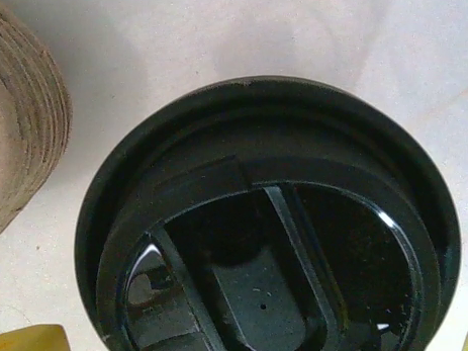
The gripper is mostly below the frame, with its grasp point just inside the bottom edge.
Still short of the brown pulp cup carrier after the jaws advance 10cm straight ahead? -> no
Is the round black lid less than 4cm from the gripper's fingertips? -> yes
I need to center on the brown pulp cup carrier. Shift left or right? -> left
